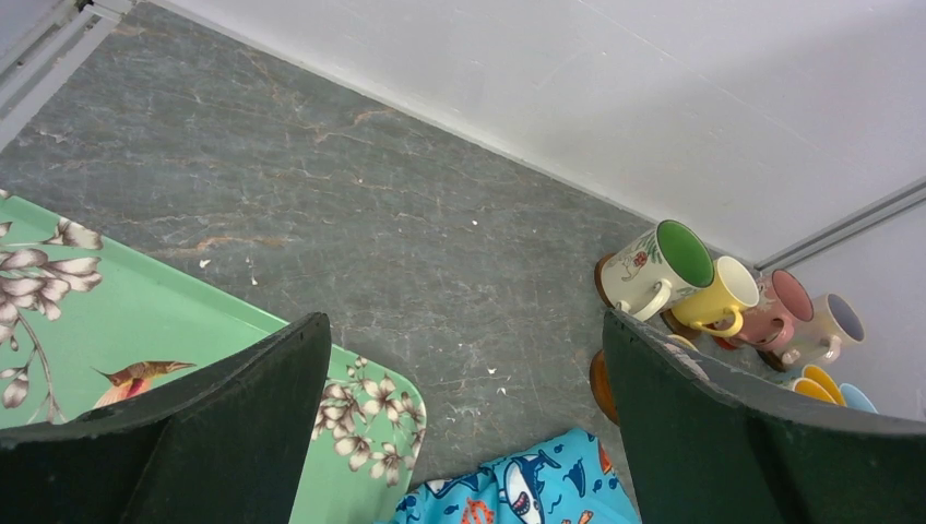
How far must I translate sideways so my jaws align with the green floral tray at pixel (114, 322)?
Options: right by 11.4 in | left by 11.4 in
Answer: left by 11.4 in
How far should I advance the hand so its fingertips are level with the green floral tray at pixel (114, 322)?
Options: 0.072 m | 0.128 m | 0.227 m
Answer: 0.128 m
